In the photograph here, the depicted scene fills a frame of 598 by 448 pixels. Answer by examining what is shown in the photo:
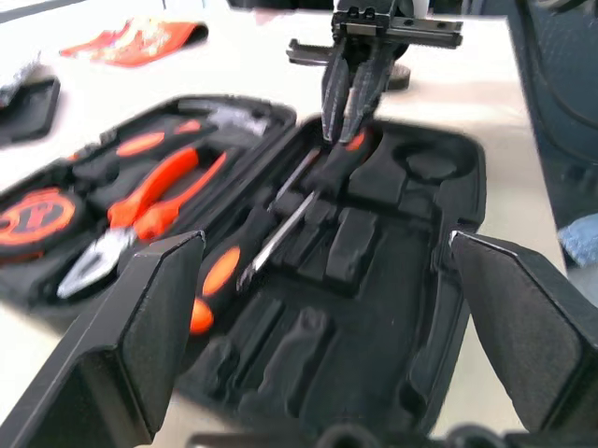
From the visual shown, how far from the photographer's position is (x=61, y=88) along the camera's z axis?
50.0 cm

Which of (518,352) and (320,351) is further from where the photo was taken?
(320,351)

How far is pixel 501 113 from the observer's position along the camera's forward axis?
368 millimetres

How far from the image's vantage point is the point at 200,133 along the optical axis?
305 mm

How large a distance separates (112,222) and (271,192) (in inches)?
3.89

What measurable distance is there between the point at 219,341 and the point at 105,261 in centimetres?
8.8

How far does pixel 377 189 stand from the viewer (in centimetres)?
23.9

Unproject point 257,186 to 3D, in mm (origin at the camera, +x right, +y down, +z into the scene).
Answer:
(-28, -27, 248)

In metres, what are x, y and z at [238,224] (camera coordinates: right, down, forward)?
(-0.036, -0.001, 0.221)

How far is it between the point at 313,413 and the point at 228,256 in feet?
0.290

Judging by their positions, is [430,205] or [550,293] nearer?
[550,293]

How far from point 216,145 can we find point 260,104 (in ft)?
0.254

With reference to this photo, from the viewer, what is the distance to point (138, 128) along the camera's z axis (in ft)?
1.065

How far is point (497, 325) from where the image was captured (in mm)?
79

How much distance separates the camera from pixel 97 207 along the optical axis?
24.1cm

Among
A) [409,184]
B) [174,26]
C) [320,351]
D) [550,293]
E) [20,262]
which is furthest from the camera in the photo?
[174,26]

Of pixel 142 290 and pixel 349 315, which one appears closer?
pixel 142 290

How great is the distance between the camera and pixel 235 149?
281 millimetres

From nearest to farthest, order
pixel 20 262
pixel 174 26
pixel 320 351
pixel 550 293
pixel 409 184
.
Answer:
pixel 550 293, pixel 320 351, pixel 20 262, pixel 409 184, pixel 174 26

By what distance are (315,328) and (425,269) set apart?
6.8cm

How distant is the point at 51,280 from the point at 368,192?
188 millimetres

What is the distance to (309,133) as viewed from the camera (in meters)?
0.304

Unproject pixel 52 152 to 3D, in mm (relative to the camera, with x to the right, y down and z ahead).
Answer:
(-243, -74, 361)
